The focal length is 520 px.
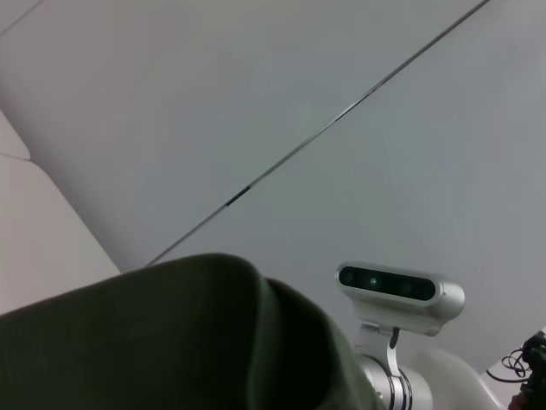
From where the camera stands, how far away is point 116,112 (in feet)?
2.47

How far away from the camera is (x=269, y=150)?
733mm

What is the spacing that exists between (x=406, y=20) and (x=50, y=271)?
54.3cm

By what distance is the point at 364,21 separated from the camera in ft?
2.36

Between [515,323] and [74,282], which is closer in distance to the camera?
[74,282]

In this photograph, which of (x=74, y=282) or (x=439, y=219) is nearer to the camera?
(x=74, y=282)

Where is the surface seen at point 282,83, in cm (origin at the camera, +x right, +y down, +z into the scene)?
(1.4, -16.8, 73.1)

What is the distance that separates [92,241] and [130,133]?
16.5 centimetres

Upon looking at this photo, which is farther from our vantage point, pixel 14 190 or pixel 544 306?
pixel 544 306

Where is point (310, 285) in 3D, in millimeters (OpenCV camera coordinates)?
(52, 111, 728)

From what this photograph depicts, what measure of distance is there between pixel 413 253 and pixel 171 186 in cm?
34.7

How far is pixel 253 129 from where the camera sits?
73.5 cm

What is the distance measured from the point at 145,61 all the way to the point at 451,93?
42.4cm

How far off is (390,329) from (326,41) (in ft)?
1.62

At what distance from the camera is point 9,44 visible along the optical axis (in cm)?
76.6

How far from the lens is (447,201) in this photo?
712 mm

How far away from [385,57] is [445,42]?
7.9 centimetres

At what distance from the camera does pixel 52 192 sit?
68.6cm

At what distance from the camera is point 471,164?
0.71m

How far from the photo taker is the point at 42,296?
49.4 centimetres

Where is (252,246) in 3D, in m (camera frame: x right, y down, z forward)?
(-0.028, 0.058, 0.735)
